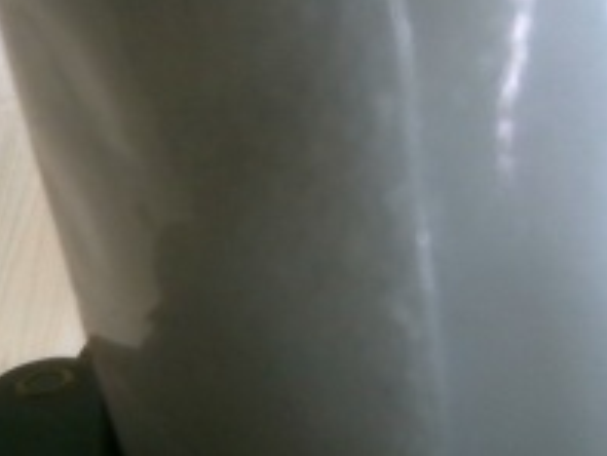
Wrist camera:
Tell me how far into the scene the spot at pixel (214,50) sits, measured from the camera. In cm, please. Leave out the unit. 4.8
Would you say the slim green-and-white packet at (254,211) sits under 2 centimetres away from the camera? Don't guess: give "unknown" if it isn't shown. unknown
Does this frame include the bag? Yes.
